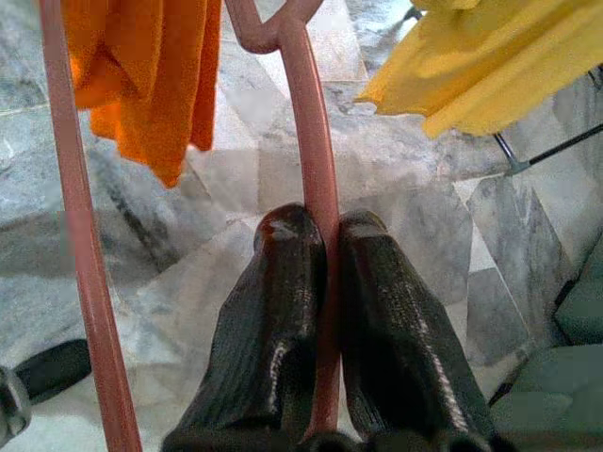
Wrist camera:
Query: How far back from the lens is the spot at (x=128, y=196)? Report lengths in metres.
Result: Roughly 0.700m
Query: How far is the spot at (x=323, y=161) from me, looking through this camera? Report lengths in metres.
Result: Roughly 0.088m
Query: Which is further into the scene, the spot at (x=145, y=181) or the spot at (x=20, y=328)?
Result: The spot at (x=145, y=181)
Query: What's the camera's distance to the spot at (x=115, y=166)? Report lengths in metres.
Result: Roughly 0.703m
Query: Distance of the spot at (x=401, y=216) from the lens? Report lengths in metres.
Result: Roughly 0.939m
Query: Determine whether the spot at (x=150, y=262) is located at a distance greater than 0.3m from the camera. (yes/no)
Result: Yes
